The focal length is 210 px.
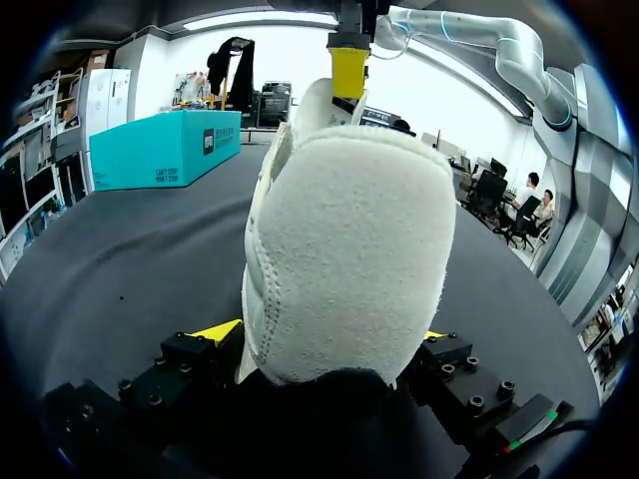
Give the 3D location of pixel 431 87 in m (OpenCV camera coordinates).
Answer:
(1.800, -2.479, 2.259)

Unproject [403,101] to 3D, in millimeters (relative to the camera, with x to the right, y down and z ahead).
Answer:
(1293, -2149, 2433)

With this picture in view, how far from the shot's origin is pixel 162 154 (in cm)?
26.9

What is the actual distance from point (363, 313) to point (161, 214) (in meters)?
0.289

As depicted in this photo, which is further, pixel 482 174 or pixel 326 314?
pixel 482 174

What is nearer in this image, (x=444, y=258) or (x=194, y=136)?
(x=444, y=258)

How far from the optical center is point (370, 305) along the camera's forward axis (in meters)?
0.049

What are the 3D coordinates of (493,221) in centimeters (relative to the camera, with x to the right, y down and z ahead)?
(306.5, -41.0, 270.7)

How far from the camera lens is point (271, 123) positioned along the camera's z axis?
2263 mm

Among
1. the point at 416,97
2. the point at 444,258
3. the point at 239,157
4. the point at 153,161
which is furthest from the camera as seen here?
the point at 416,97

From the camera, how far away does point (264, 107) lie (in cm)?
212.3

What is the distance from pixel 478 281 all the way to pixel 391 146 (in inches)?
9.93

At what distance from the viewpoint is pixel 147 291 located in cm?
12.5

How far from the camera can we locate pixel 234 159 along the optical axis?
0.519m

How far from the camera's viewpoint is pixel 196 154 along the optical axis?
0.326 metres

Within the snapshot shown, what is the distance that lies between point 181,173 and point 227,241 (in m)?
0.212

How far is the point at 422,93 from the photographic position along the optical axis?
2.334m

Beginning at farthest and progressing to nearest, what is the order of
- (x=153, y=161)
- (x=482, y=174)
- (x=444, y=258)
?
(x=482, y=174) > (x=153, y=161) > (x=444, y=258)

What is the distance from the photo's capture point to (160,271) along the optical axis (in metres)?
0.146

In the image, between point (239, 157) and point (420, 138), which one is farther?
point (420, 138)

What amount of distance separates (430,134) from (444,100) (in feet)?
2.337

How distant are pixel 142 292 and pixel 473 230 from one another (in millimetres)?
525

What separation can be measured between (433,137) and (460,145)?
2.208ft
